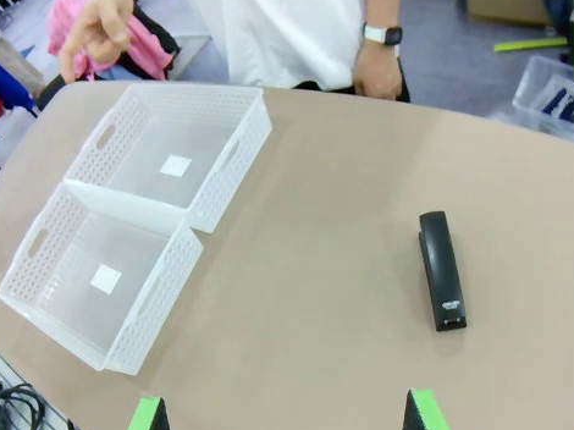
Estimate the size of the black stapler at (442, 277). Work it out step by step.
Real size ≈ 12.2 cm
Edges: (430, 211), (452, 329)
Apparent size = √((452 - 430)² + (329 - 211)²) = 120 px
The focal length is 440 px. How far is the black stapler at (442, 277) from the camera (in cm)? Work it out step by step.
Distance = focal length · real size / apparent size = 440 · 12.2 / 120 = 44.7 cm
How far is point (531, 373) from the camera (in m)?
0.39
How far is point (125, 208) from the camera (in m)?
0.61
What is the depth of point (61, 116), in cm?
90.3
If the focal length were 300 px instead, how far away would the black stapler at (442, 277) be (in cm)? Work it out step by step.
Distance = focal length · real size / apparent size = 300 · 12.2 / 120 = 30.5 cm
